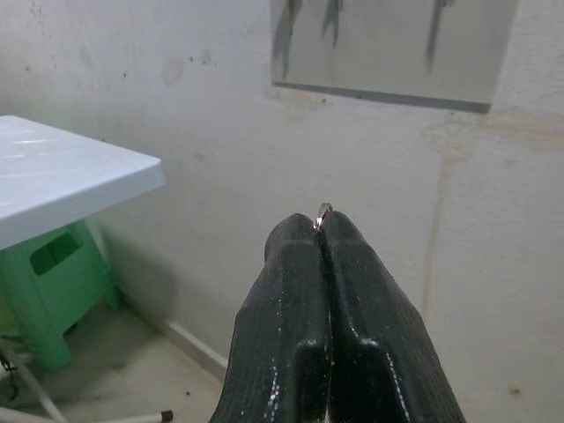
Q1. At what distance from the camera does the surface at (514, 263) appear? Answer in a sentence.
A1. The surface at (514, 263) sits about 16.6 inches away.

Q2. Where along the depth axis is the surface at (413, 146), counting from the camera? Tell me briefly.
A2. About 17.5 inches.

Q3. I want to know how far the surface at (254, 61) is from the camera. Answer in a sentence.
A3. The camera is 21.8 inches from the surface at (254, 61).

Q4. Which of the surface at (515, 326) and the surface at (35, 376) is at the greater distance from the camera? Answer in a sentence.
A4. The surface at (35, 376) is the farther one.

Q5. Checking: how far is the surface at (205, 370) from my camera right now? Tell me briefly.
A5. Around 40.4 inches.

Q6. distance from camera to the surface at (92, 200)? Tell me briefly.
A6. Looks like 21.9 inches.

